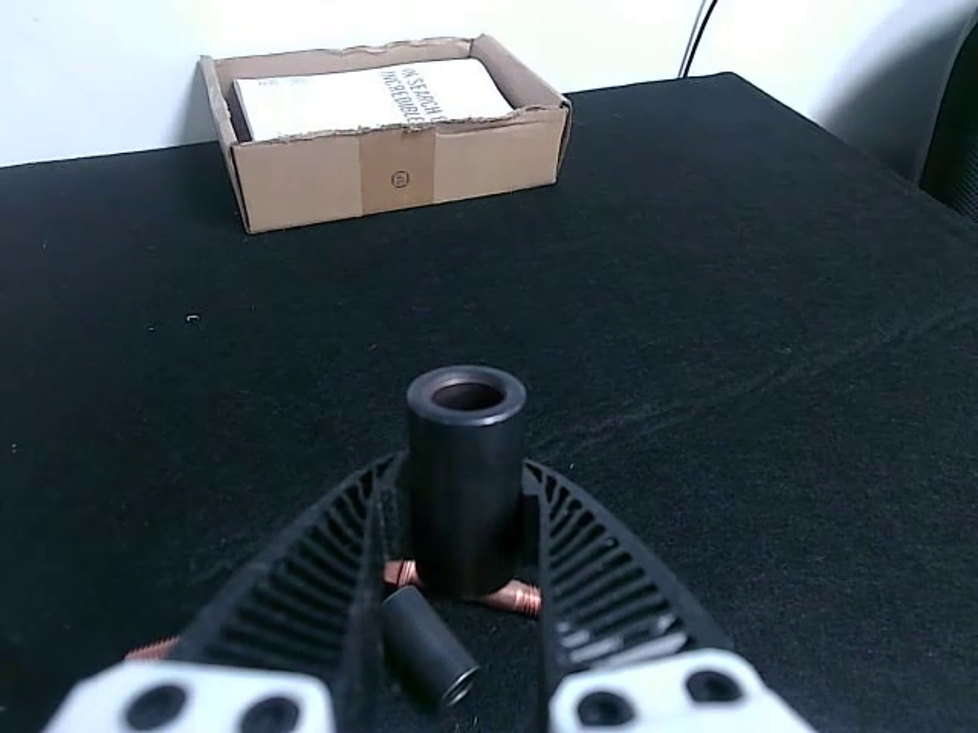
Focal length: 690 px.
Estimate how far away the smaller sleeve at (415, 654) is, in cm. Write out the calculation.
True span ≈ 2.0 cm
Edges: (396, 670), (449, 628)
Apparent span = √((449 - 396)² + (670 - 628)²) = 68 px
Depth = focal length · true span / apparent span = 690 · 2.0 / 68 = 20.3 cm
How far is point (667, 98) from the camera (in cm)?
51.5
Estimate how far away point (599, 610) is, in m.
0.090
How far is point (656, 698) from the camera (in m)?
0.074
